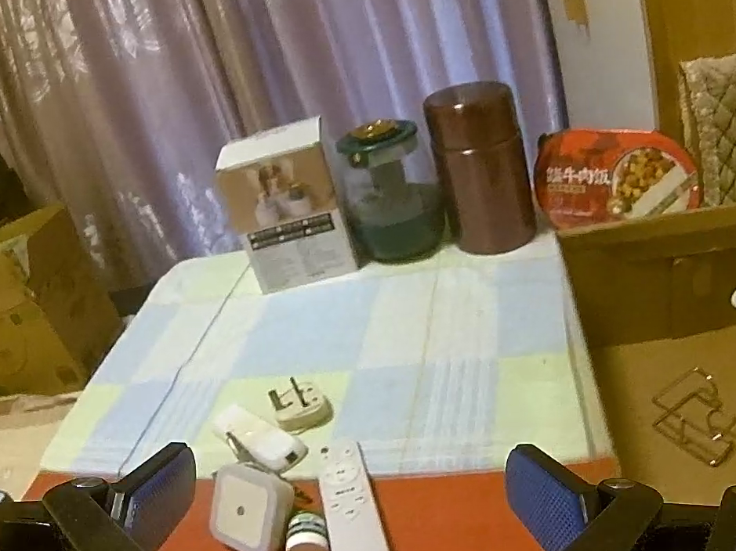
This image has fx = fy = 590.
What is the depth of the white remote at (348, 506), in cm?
45.4
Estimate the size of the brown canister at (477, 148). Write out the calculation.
Physical size: about 21.2 cm
Edge pixels: (465, 84), (498, 253)
Size in pixels = sqrt((498 - 465)^2 + (253 - 84)^2) = 172 px
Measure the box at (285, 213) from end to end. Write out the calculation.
Physical size: about 20.4 cm
Edge pixels: (264, 132), (303, 282)
Size in pixels = sqrt((303 - 264)^2 + (282 - 132)^2) = 155 px
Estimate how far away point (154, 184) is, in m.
1.82
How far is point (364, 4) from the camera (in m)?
1.40
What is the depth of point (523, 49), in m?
1.41
